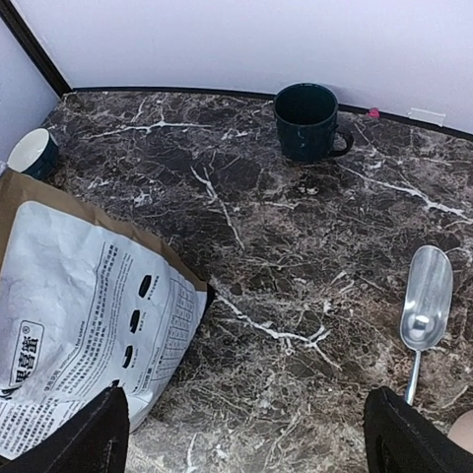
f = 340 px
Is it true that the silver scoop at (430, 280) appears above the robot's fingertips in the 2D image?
Yes
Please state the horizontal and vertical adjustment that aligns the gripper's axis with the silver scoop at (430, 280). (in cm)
Right: 20 cm; down: 10 cm
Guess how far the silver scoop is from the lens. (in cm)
33 cm
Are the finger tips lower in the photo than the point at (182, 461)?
No
